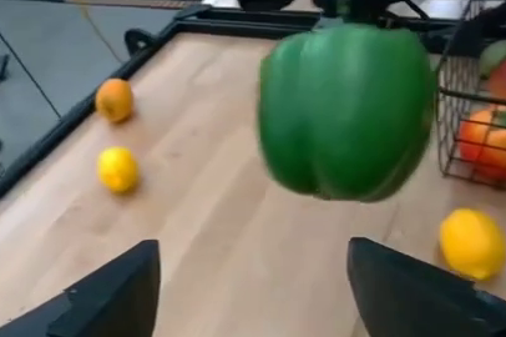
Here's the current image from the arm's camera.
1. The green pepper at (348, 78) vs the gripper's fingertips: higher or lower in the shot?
Higher.
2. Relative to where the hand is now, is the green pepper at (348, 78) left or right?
Right.
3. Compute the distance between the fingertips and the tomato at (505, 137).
Approx. 399 mm.
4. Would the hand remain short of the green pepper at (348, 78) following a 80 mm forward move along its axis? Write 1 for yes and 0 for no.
0
